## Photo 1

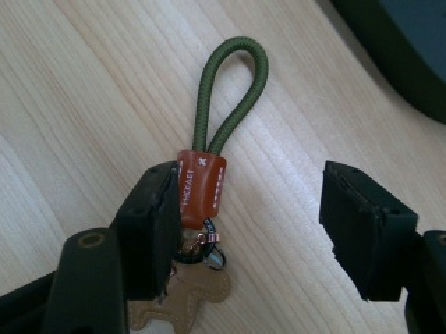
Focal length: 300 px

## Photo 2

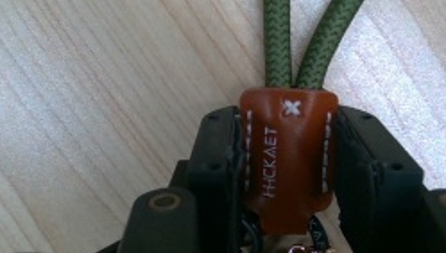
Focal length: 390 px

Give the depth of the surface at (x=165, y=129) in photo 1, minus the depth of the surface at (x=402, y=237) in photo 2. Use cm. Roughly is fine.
9
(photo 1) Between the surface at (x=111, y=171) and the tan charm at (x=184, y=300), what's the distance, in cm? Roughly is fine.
8
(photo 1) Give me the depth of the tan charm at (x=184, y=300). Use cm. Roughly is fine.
16
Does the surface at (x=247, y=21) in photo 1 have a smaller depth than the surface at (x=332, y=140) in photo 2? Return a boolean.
False
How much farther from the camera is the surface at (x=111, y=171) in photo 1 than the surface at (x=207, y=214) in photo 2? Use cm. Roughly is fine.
9
